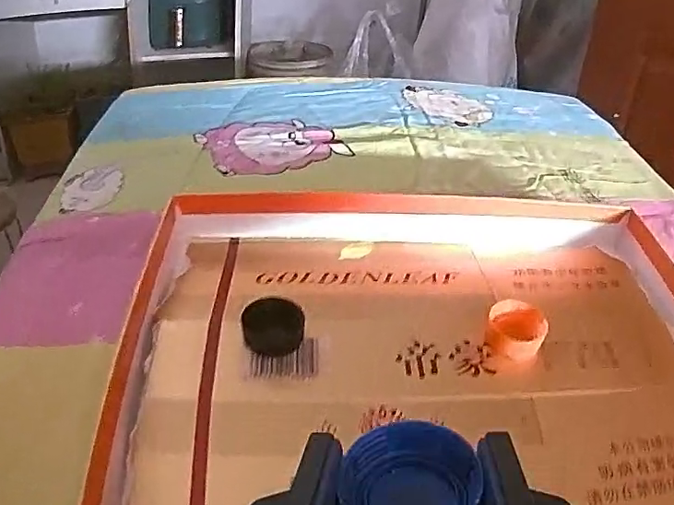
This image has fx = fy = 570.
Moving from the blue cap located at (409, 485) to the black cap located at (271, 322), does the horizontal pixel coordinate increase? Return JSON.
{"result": "no"}
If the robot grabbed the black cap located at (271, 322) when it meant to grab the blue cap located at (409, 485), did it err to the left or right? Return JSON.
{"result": "left"}
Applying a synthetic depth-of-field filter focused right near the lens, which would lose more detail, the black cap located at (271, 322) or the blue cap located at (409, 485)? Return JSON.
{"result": "the black cap"}
